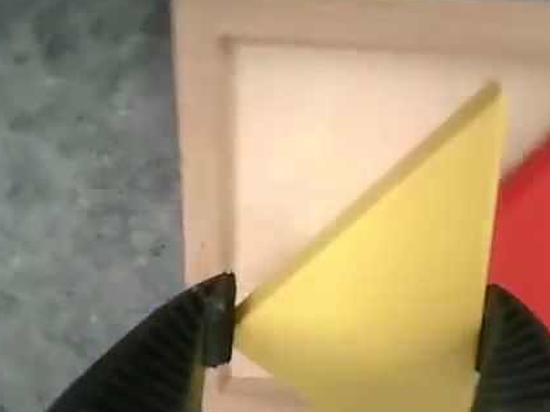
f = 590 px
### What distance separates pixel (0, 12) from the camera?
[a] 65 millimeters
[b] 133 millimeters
b

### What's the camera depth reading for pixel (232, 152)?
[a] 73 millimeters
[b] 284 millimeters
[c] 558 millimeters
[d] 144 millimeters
d

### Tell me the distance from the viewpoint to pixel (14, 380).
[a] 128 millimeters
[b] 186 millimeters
b

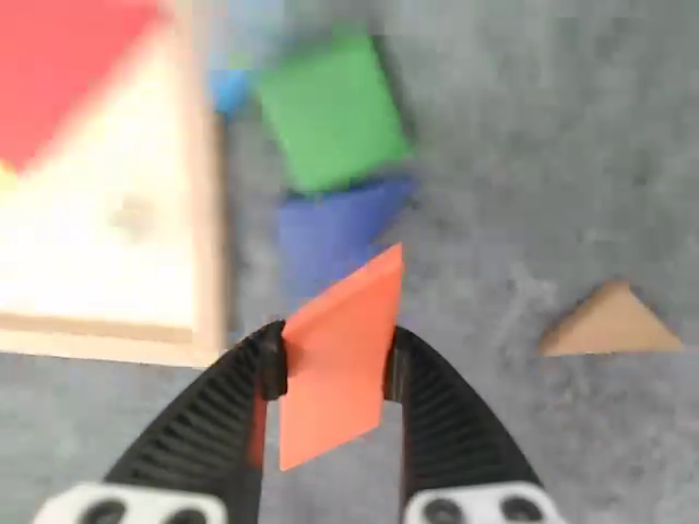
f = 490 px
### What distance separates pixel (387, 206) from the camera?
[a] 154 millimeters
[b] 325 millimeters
a

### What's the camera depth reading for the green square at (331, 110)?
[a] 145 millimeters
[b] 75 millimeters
a

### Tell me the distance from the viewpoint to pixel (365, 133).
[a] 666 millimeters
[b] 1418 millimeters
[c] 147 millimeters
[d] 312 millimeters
c

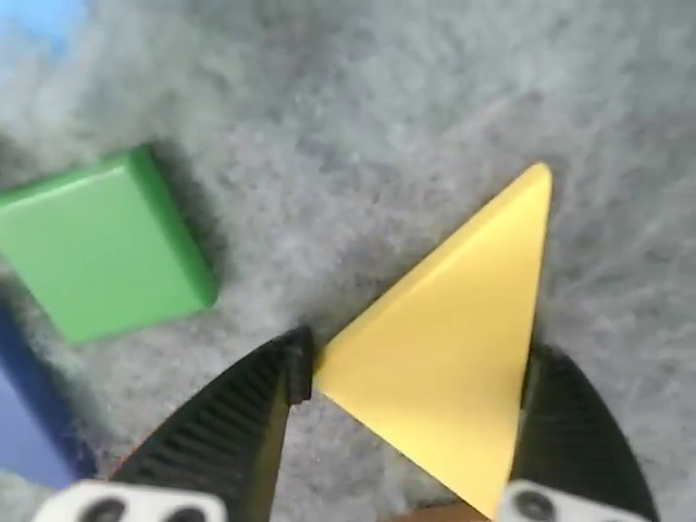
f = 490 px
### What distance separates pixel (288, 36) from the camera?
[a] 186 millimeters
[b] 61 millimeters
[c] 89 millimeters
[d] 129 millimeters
c

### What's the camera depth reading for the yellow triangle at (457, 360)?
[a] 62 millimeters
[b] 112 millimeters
b

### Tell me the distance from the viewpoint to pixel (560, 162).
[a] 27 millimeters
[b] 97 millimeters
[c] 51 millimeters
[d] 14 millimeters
b

